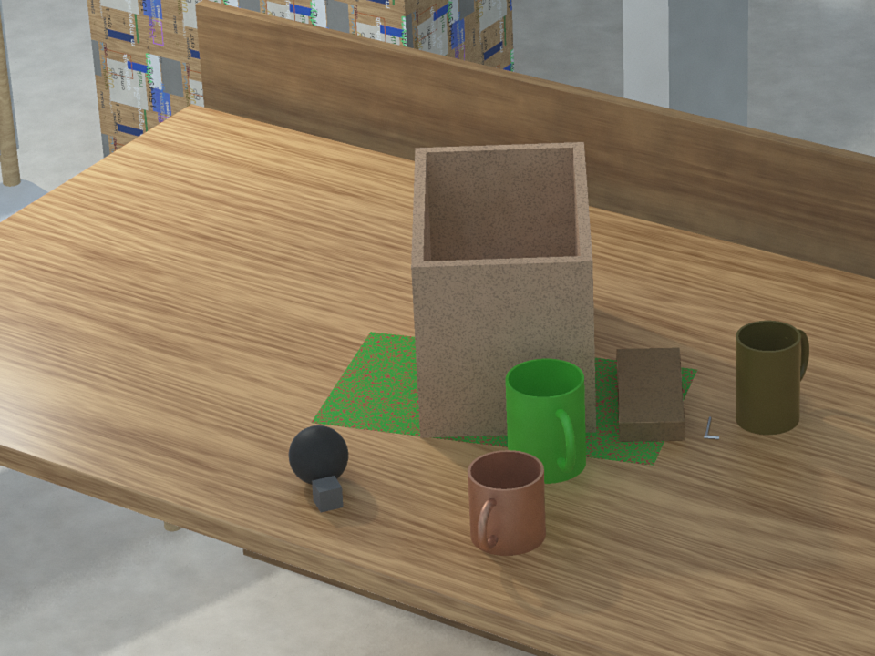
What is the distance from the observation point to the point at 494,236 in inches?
147.13

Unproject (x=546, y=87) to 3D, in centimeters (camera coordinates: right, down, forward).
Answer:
(14.1, -31.1, 403.6)

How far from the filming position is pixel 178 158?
4200 millimetres

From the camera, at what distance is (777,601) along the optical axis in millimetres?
3226

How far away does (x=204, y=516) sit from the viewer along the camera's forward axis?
342.0 cm

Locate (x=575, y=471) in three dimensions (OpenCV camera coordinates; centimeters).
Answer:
(15.3, 15.9, 345.1)

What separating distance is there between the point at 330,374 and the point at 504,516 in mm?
451

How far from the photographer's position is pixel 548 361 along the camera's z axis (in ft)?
11.363

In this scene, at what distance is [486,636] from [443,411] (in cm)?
108.4

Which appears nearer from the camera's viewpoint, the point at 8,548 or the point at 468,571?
the point at 468,571

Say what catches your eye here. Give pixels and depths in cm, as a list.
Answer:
- cube [327,494]: 340.5 cm

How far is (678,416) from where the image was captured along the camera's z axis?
3507 millimetres

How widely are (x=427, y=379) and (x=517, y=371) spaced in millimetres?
111

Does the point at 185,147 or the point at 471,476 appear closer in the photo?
the point at 471,476

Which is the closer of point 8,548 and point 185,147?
point 185,147

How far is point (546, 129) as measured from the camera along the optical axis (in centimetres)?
406.6

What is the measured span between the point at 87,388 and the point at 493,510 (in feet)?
2.013

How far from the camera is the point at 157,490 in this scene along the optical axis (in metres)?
3.467
